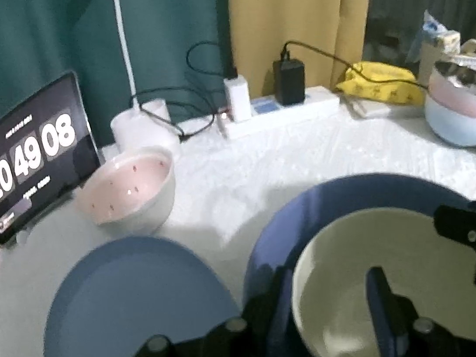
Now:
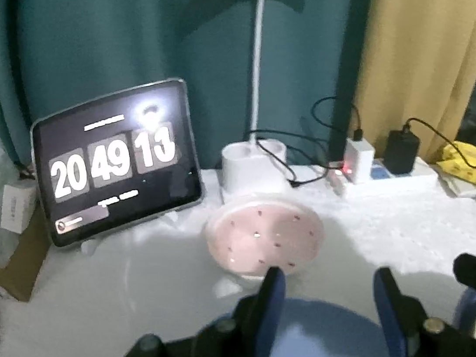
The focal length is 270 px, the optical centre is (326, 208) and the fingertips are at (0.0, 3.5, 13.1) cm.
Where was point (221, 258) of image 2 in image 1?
[99, 216]
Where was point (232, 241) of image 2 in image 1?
[113, 199]
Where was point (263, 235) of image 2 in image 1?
[141, 188]
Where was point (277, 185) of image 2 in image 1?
[163, 141]
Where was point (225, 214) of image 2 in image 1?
[102, 176]
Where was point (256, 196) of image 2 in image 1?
[127, 153]
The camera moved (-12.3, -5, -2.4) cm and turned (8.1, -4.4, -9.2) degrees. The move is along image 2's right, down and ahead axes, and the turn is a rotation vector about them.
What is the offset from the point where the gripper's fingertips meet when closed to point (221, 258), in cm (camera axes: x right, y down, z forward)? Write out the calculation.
Match in image 1: (99, 216)
Lens distortion: too large to triangulate
Estimated depth ≈ 25.3 cm
Right of the camera ≈ -10.5 cm
Down from the camera ≈ 5.0 cm
From the fingertips = (right, down, depth) − fingertips = (-10.5, 5.0, 25.3) − (0.0, 3.5, 13.1) = (-10.5, 1.5, 12.2) cm
Would the fingertips close on that exact spot? no
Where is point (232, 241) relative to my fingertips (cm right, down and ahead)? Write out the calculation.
Match in image 1: (113, 199)
Lens distortion: too large to triangulate
Estimated depth ≈ 28.8 cm
Right of the camera ≈ -10.6 cm
Down from the camera ≈ 3.7 cm
From the fingertips = (right, down, depth) − fingertips = (-10.6, 3.7, 28.8) − (0.0, 3.5, 13.1) = (-10.6, 0.2, 15.7) cm
Would the fingertips close on that exact spot? no
